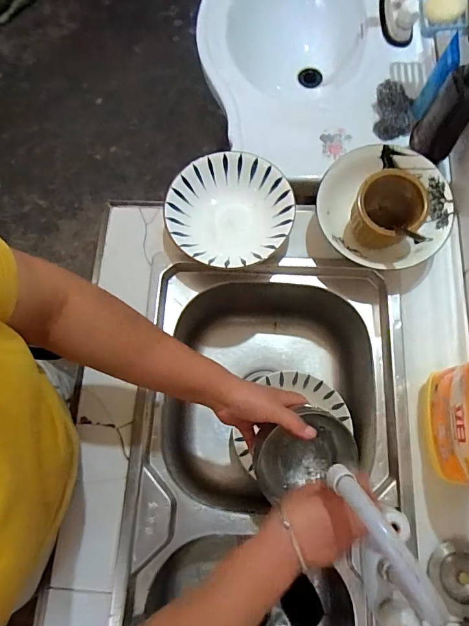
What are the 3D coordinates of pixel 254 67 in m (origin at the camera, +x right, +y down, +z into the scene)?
(0.051, -0.611, 1.021)

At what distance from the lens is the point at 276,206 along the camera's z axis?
0.68 metres

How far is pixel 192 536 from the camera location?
570 millimetres

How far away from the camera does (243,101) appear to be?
84.5 cm

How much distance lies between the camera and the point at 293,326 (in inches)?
31.66

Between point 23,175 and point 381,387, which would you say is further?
point 23,175

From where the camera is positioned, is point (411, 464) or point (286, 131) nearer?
point (411, 464)

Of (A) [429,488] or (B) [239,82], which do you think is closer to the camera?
(A) [429,488]

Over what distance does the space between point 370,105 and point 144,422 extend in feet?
2.41

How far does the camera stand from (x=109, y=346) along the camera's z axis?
413 millimetres

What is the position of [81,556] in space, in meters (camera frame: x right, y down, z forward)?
(-0.208, 0.332, 0.560)

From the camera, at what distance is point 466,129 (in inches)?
26.68

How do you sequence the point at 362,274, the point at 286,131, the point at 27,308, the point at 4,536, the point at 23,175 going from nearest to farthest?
the point at 4,536 → the point at 27,308 → the point at 362,274 → the point at 286,131 → the point at 23,175

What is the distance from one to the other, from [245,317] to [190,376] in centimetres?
36.4

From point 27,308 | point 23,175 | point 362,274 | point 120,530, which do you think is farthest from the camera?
point 23,175

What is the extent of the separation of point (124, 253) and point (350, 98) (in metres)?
0.57

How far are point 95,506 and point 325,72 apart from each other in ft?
3.49

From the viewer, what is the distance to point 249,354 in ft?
2.67

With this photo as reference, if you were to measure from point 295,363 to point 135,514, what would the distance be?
392mm

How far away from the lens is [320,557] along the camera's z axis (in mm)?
402

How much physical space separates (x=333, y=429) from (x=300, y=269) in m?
0.27

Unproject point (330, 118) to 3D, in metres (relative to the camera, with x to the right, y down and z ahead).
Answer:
(0.185, -0.377, 0.796)

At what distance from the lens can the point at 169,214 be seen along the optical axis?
0.66 metres
